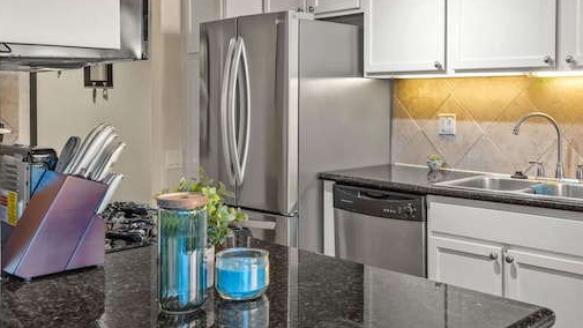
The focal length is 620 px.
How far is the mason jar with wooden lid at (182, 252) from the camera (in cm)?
123.0
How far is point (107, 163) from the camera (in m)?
1.504
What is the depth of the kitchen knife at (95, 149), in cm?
148.9
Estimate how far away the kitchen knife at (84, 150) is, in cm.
149.4
